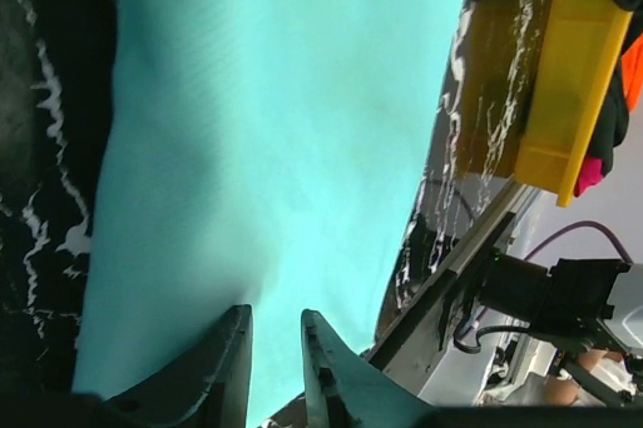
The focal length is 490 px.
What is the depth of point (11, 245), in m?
0.115
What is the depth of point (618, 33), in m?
0.397
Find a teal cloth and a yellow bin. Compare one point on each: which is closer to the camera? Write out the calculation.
Teal cloth: pixel (278, 76), depth: about 13.3 cm
Yellow bin: pixel (585, 33), depth: about 41.5 cm
Comparison: 13.3 < 41.5
Answer: teal cloth
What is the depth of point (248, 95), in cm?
12.2
